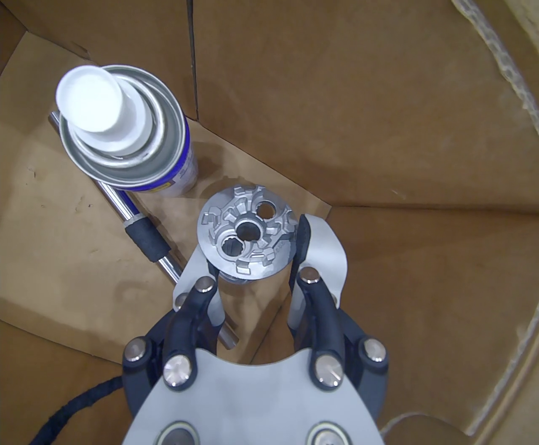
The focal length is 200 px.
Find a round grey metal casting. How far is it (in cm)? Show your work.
Position in the image: (246, 234)
Endpoints: (204, 254), (292, 210)
Size in the image = sqrt((292 - 204)^2 + (254 - 210)^2) = 98 px
Physical size ≈ 5.2 cm
Distance from the camera = focal length * physical size / size in the image = 200 * 5.2 / 98 = 10.6 cm
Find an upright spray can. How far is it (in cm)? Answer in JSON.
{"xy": [125, 139], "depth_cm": 6.4}
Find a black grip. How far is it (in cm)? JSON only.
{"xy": [145, 239], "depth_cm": 14.8}
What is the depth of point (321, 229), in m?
0.10
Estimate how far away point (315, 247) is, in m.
0.10
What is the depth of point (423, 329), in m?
0.09
